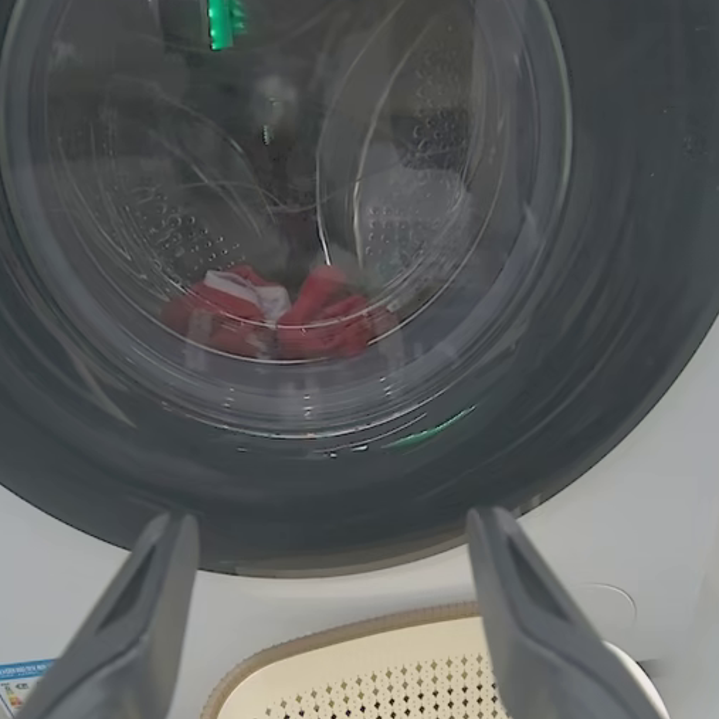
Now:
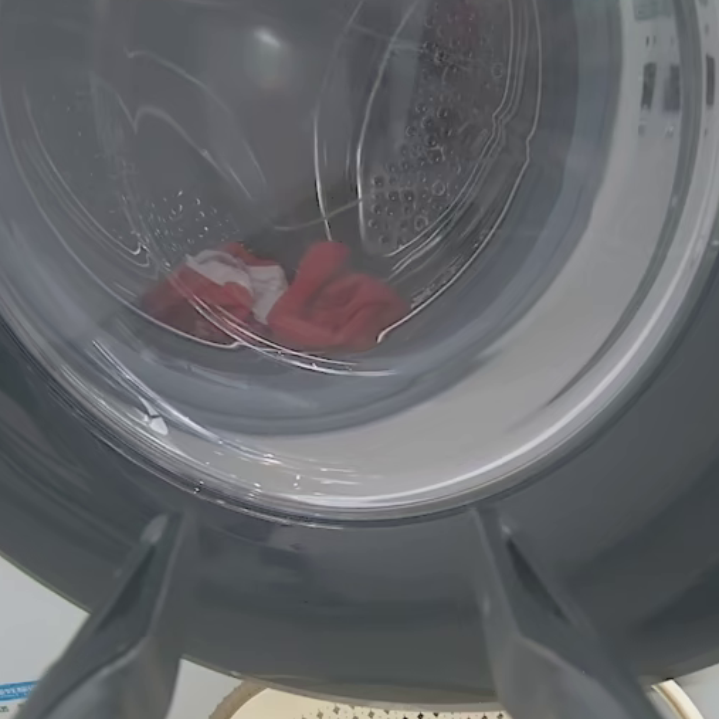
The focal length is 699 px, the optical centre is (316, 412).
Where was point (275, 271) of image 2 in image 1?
[280, 292]
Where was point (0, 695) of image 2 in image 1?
[22, 672]
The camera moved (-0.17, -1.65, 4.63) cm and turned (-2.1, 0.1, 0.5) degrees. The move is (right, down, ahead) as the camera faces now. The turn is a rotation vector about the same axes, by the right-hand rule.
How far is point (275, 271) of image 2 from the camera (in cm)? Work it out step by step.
Match in image 1: (280, 292)
Lens distortion: small
Without the rotation = (280, 292) rotated by (2.1, -0.1, -0.5) degrees = (277, 266)
Disparity in y = 266 - 271 = -5 px, too small to triangulate
Depth by eye ≈ 41.1 cm
